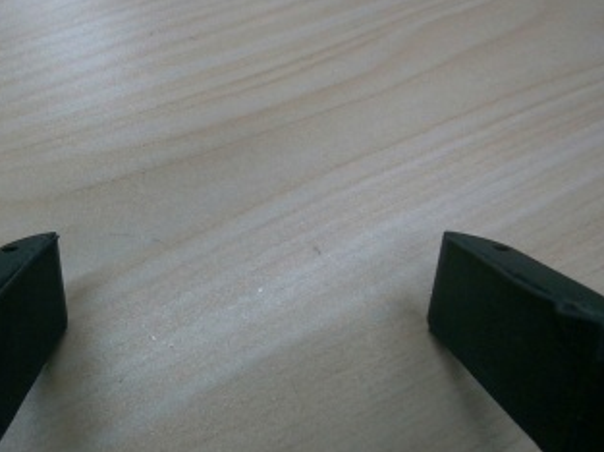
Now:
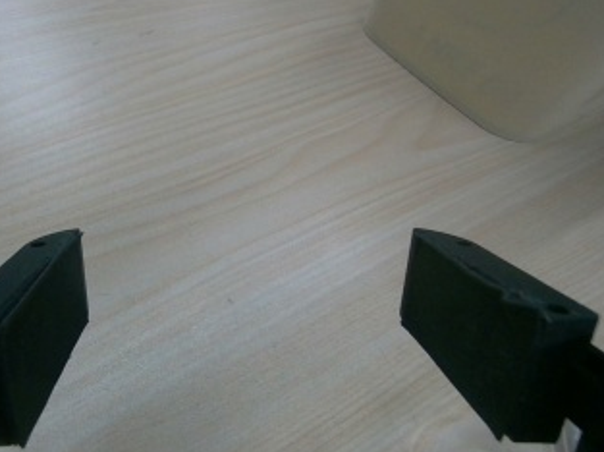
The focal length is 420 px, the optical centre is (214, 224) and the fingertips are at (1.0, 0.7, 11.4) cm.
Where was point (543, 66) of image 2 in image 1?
out of view
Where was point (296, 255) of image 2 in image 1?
[419, 183]
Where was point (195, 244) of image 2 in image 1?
[262, 164]
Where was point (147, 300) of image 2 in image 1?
[188, 245]
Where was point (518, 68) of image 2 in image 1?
out of view
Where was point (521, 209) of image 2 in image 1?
out of view
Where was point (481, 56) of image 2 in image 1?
out of view
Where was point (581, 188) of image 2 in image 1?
out of view
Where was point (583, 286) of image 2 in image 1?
out of view
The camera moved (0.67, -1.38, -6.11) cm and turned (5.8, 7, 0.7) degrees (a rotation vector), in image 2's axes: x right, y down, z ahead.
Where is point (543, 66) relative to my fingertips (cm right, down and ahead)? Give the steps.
Match in image 1: out of view, so can't triangulate
Depth: about 21.0 cm
Right of the camera: about 16.6 cm
Down from the camera: about -8.0 cm
Offset = (right, down, depth) - fingertips = (16.6, -8.0, 21.0) - (1.0, 0.7, 11.4) = (15.6, -8.7, 9.6) cm
Is that point where the fingertips would close? no
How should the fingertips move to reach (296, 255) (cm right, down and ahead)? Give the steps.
Match in image 1: (419, 183)
Lens distortion: small
Corrected for the turn = (419, 183) rotated by (-5.8, -7, -0.7) degrees = (358, 225)
Disparity in x = 358 - 296 = 62 px
Pixels from centre = 358 - 214 = 144 px
Depth = (focal length * move right - pixels from centre * move ahead) / disparity = (420 * 0.67 - 144 * (-6.11)) / 62 = (281.4 - (-879.84)) / 62 = 1161.24 / 62 = 18.7 cm
Right of the camera = (x - centre x) * depth / focal length = (296 - 214) * 18.7 / 420 = 3.7 cm
Down from the camera = (y - centre y) * depth / focal length = (255 - 224) * 18.7 / 420 = 1.4 cm
Offset = (right, down, depth) - fingertips = (3.7, 1.4, 18.7) - (1.0, 0.7, 11.4) = (2.7, 0.7, 7.3) cm
Is that point where the fingertips would close? no
